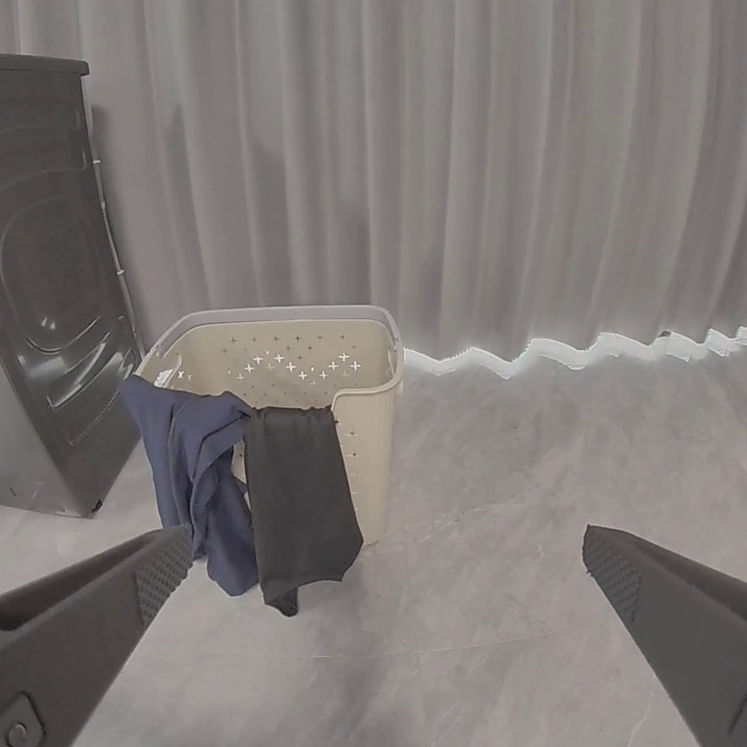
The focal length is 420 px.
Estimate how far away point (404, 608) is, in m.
0.57
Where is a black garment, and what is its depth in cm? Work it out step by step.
Position in the image: (297, 494)
Opposite edges: (250, 515), (353, 500)
Size in pixels = sqrt((353 - 250)^2 + (515 - 500)^2) = 104 px
Physical size: about 13.9 cm
Distance from the camera = focal length * physical size / size in pixels = 420 * 13.9 / 104 = 56.1 cm
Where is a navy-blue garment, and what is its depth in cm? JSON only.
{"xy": [189, 461], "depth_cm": 48.5}
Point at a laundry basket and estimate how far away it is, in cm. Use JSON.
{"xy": [311, 362], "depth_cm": 76.6}
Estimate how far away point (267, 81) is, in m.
0.85
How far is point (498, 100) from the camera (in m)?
0.88
